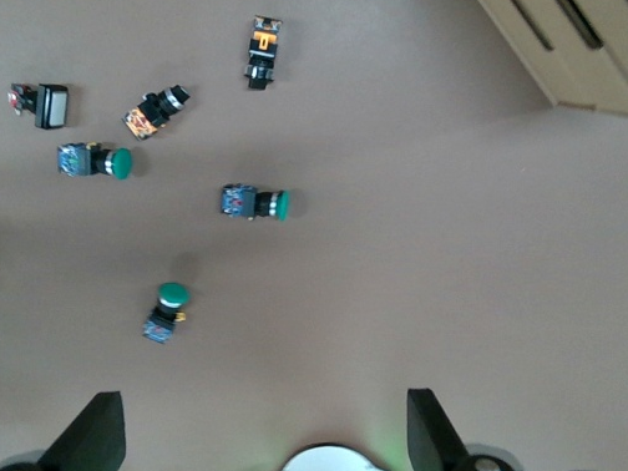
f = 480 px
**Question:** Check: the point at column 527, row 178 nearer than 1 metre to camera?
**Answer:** yes

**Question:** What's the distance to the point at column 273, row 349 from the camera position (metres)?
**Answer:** approximately 0.674 metres

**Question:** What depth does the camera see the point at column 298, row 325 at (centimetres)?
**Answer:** approximately 66.3 centimetres

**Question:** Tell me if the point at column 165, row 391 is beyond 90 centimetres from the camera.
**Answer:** no

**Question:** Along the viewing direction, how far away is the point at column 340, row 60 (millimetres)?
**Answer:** approximately 549 millimetres

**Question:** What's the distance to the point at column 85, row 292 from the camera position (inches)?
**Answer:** approximately 25.4 inches

